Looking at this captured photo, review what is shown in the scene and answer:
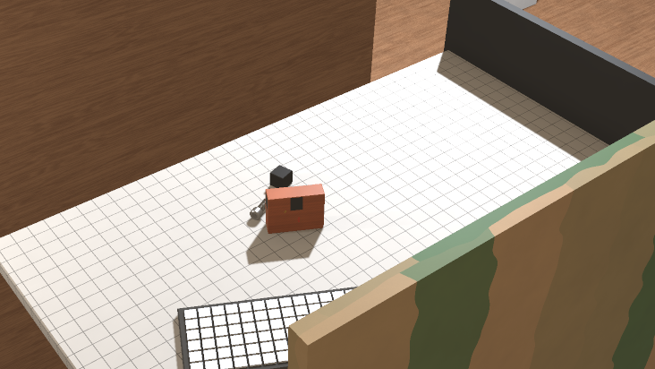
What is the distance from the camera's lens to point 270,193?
53.68 inches

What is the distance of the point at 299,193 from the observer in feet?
4.481

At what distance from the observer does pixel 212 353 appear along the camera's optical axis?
1187 mm

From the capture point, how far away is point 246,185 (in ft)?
4.875

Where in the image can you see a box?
(294, 208)

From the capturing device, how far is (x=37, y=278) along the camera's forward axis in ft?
4.281

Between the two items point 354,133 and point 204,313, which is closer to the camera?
point 204,313

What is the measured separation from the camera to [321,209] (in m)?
1.385

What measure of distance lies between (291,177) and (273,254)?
0.565 feet

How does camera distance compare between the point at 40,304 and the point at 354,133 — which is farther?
the point at 354,133

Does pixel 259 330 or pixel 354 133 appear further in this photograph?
pixel 354 133

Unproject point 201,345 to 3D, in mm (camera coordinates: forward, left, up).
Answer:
(1201, 168, -214)

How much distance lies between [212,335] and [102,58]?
0.642 metres

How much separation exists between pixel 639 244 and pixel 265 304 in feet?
1.904

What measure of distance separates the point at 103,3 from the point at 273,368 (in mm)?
746

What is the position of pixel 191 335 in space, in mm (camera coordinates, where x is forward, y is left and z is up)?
(1209, 183, -203)

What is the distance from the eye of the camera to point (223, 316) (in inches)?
48.73

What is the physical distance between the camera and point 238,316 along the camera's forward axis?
1.239 meters

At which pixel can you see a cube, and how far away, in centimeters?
(281, 177), 146.3 centimeters
